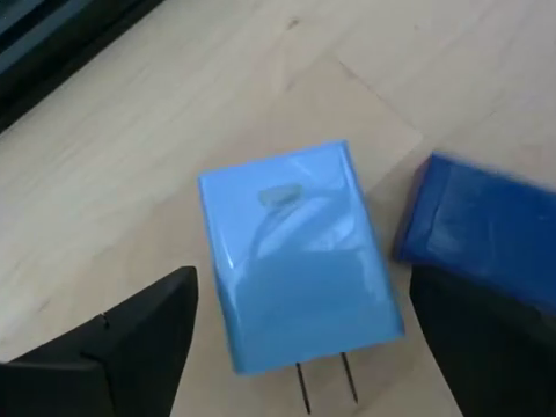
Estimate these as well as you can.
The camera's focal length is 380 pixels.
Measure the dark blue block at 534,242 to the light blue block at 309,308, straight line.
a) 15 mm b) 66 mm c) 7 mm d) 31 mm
b
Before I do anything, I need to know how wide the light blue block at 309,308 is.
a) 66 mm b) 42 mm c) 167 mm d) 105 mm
b
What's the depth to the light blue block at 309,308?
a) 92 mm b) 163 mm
a
